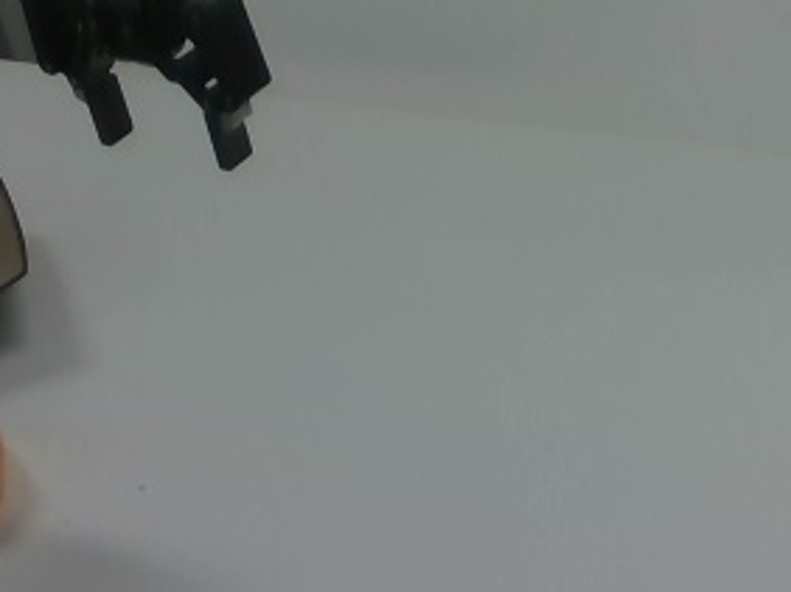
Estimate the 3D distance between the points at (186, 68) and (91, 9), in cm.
6.5
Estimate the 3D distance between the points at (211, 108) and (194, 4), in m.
0.062
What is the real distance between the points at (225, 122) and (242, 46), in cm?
4.7
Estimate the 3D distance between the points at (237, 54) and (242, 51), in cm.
0.4
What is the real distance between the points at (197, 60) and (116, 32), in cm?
4.8
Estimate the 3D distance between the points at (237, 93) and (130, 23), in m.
0.068
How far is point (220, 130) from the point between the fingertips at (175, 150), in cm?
5.6
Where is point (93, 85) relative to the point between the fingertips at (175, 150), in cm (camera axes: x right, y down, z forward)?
-4.6, -3.6, 0.2
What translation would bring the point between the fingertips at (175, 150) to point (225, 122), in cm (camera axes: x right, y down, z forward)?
3.4, -1.3, -5.1
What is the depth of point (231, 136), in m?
0.907
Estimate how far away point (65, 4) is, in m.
0.918
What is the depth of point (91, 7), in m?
0.906
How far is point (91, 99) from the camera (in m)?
0.954
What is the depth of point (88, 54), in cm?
92.1
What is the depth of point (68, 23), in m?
0.952
